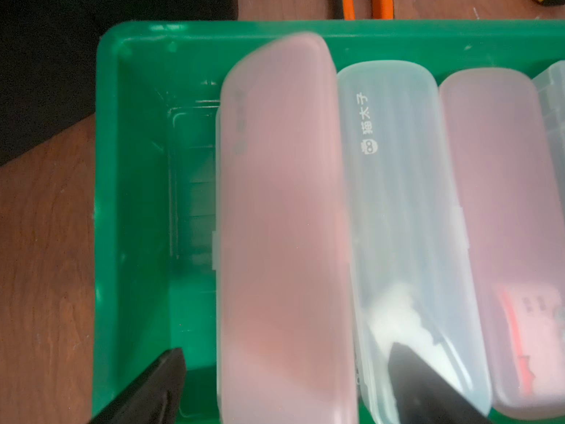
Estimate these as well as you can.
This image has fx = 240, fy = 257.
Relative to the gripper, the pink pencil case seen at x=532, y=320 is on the right.
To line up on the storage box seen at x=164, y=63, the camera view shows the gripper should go up.
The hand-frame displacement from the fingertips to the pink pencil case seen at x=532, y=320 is 6.1in to the right, 1.4in down and 1.9in forward.
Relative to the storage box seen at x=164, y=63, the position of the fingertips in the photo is lower.
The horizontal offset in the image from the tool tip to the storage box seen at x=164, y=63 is 3.0in to the left.
